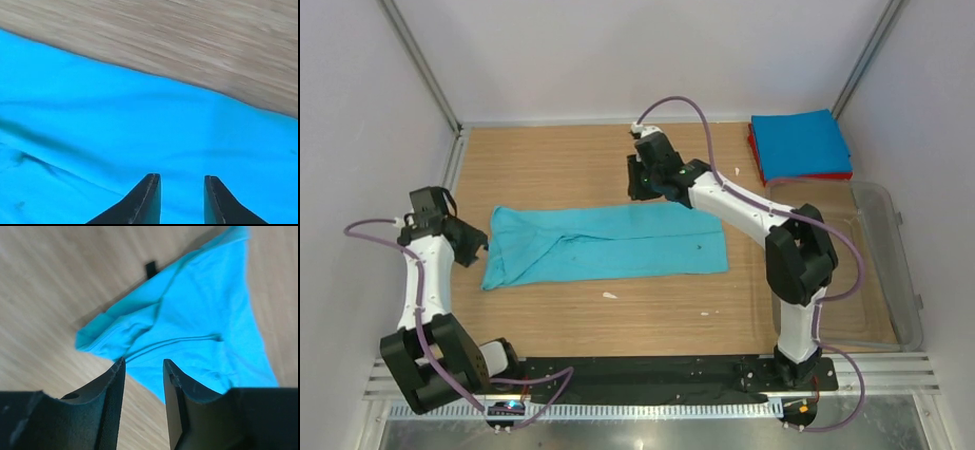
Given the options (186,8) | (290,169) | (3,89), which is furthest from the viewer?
(3,89)

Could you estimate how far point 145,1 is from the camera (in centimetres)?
28.4

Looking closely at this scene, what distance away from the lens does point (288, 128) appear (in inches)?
9.61

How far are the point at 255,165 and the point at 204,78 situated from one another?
0.078m

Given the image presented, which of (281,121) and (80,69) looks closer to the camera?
(281,121)

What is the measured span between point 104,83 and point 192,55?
3.06 inches

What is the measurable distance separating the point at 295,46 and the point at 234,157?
0.093 metres

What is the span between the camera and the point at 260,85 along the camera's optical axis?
25.2cm

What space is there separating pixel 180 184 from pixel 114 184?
0.188 ft

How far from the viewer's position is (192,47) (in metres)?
0.271

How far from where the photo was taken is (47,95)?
310mm

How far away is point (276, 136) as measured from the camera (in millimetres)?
247

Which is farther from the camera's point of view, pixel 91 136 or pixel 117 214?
pixel 91 136

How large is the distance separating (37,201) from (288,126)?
8.99 inches

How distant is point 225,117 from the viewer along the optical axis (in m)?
0.260

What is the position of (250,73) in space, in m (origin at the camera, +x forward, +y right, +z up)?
(0.255, 0.077, 0.029)

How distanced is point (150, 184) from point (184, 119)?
0.492 ft

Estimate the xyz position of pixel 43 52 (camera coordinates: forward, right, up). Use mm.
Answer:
(314, -91, 51)

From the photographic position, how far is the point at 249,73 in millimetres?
255

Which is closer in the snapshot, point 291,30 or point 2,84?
point 291,30

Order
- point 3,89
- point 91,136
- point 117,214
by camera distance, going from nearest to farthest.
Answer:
point 117,214
point 91,136
point 3,89

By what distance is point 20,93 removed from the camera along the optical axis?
318mm

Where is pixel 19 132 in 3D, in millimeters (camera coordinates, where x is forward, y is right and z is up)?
(313, -113, -19)
